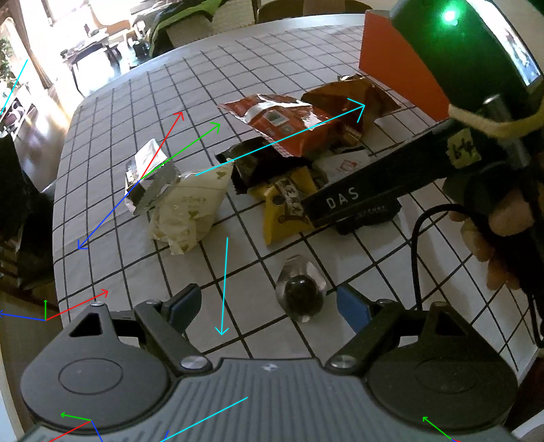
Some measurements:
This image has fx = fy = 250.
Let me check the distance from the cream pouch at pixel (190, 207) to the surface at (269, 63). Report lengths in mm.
About 318 mm
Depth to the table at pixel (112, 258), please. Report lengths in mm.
About 205 mm
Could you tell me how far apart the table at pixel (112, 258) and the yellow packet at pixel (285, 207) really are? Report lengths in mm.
About 165 mm
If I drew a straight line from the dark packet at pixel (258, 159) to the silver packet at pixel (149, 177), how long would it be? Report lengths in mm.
About 89 mm
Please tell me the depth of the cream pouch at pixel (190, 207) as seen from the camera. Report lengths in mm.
About 174 mm
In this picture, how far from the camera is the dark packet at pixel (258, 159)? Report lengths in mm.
About 208 mm
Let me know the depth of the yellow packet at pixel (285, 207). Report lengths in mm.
About 192 mm
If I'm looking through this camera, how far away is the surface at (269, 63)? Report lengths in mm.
About 357 mm
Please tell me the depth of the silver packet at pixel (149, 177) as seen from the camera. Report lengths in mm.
About 171 mm
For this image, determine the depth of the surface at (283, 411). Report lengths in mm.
About 43 mm
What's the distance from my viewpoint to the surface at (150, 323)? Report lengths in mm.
About 76 mm
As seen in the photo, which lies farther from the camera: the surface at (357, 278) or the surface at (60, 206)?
The surface at (60, 206)
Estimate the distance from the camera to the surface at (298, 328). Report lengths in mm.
About 170 mm
